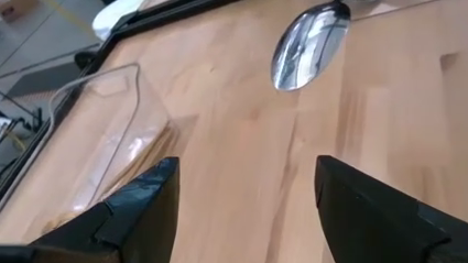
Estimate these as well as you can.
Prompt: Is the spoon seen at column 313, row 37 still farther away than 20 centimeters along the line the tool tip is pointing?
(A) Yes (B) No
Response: B

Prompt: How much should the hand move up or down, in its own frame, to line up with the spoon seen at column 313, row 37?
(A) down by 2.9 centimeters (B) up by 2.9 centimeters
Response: B

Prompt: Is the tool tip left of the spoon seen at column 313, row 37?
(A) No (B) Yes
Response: B

